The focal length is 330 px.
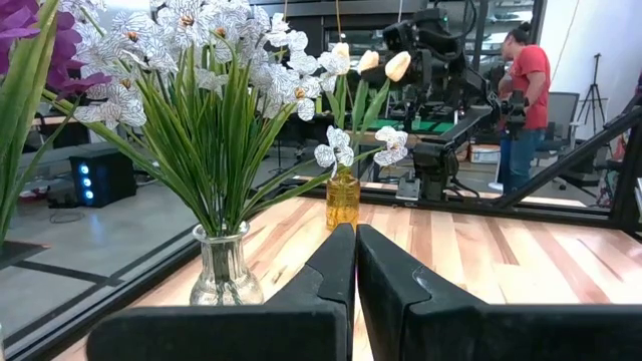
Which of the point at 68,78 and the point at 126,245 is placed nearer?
the point at 68,78

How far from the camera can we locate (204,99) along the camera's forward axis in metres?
0.267

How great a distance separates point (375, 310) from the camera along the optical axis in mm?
79

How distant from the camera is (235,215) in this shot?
0.288 meters

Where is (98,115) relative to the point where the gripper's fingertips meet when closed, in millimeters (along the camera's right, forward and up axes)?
(-145, 83, 60)

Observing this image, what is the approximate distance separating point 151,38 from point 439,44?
554 millimetres

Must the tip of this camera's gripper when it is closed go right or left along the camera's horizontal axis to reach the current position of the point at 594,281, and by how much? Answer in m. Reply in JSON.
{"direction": "right", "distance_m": 0.379}

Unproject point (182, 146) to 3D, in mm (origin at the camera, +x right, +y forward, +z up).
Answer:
(-110, 250, 29)

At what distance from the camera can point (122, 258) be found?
89.05 inches

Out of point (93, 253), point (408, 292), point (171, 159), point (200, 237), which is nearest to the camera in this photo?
point (408, 292)

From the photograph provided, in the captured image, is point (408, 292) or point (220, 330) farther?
point (408, 292)

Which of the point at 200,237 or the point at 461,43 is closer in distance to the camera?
the point at 200,237

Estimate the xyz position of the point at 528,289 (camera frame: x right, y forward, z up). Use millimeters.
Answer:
(280, 442, -145)

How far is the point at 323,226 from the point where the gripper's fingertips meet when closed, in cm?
53.8

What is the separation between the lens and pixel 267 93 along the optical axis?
263mm

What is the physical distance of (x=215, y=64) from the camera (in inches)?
10.22

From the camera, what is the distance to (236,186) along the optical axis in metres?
0.284

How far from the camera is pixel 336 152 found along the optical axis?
0.262 meters

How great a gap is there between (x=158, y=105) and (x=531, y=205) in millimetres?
773

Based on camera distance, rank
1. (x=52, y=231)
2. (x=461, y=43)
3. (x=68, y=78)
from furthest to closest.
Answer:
(x=52, y=231), (x=461, y=43), (x=68, y=78)

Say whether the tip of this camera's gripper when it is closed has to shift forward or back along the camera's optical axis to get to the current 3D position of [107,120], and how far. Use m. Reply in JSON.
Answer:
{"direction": "forward", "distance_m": 0.086}

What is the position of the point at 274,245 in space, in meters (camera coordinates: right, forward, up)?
(-0.086, 0.563, -0.106)

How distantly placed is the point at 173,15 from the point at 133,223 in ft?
10.306

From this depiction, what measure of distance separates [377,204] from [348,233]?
68.8 centimetres

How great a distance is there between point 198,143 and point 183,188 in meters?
0.038

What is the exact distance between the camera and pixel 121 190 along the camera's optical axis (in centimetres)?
341.8

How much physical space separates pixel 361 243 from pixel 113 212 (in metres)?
3.647
